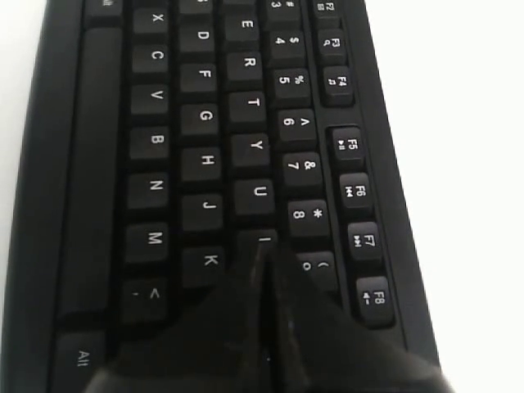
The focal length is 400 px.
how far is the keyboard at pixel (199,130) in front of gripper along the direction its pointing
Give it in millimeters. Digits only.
52

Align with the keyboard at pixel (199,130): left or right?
left

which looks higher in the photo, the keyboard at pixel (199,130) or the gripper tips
the keyboard at pixel (199,130)

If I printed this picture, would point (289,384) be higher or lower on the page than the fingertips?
lower

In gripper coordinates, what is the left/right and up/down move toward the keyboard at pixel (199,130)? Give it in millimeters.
left by 25, up by 37

